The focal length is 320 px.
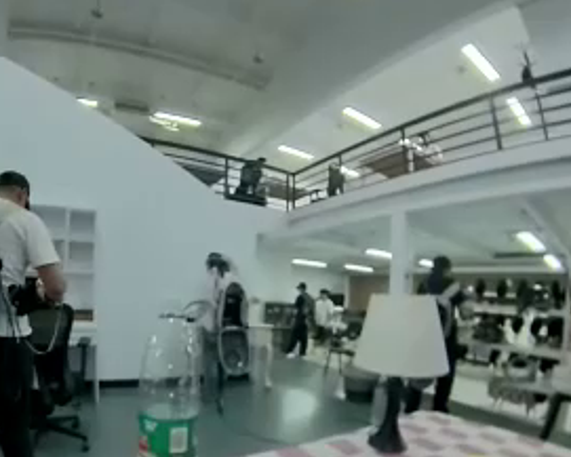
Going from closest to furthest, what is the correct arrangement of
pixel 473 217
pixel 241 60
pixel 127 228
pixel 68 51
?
pixel 127 228, pixel 473 217, pixel 68 51, pixel 241 60

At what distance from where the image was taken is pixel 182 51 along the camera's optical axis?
5.675 metres

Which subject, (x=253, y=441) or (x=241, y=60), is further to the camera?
(x=241, y=60)

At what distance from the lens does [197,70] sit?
19.412ft

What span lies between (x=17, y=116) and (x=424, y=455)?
3.607 m

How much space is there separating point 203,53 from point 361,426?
6359 millimetres

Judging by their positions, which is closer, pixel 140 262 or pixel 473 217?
pixel 140 262

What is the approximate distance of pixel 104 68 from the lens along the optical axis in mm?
5473

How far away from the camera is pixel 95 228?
2.560m

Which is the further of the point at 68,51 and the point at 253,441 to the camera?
the point at 68,51

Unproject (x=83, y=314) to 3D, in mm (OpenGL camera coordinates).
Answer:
(-1768, -698, -2349)

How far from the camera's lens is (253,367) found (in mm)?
3390

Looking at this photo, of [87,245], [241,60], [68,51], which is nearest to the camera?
[87,245]

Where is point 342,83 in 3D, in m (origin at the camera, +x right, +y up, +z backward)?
(0.969, 2.350, -5.373)

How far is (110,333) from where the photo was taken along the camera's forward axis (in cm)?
251.5

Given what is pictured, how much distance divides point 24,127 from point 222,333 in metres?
2.711

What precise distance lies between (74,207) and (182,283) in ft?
4.321

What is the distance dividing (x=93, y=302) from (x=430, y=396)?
3740mm

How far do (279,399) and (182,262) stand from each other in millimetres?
1736

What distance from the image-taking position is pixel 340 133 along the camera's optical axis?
307.84 inches

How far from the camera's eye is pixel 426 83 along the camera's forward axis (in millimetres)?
5894

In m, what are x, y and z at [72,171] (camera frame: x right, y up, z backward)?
(-1.886, 0.636, -2.566)

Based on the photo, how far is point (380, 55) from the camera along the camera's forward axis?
477.1 centimetres
